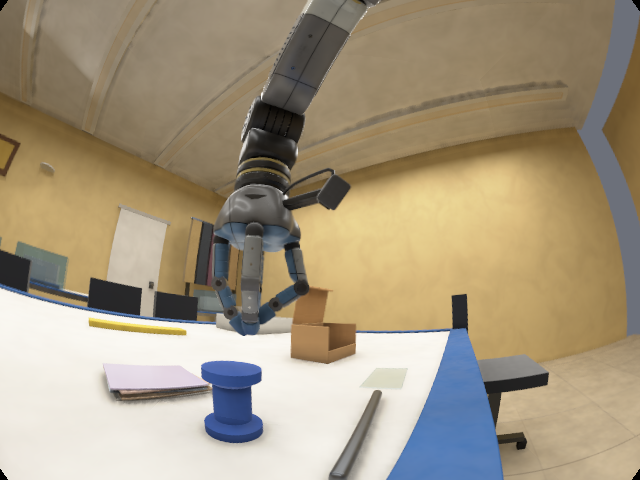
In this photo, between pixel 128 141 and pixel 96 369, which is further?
pixel 128 141

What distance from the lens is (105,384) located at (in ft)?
0.496

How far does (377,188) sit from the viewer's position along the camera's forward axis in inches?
137.79

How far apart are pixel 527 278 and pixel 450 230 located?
1.210 m

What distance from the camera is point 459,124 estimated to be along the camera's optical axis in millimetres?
2526

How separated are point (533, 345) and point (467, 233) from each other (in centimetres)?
168.5

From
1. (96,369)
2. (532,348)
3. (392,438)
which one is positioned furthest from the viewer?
(532,348)

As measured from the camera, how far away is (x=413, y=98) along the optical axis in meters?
2.259

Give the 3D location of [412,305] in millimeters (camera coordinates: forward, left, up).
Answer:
(2788, -1179, -835)

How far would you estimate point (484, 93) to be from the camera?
189.9cm

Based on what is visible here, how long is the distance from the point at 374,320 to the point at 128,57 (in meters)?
4.429

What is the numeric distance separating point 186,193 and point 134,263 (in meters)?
1.685

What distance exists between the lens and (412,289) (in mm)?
2844

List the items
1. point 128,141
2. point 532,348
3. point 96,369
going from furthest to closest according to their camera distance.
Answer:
1. point 128,141
2. point 532,348
3. point 96,369

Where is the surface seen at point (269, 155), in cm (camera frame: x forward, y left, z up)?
(22.7, 5.1, 8.6)

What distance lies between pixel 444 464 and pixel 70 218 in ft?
13.851

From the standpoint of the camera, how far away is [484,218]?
252.0 centimetres

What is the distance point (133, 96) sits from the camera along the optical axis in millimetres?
1924

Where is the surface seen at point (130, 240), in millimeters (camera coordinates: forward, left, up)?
(2895, 2976, -8)

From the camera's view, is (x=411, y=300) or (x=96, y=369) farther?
(x=411, y=300)

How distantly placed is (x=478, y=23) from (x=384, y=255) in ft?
9.953

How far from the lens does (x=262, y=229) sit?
7.46 inches

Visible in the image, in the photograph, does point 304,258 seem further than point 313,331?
Yes
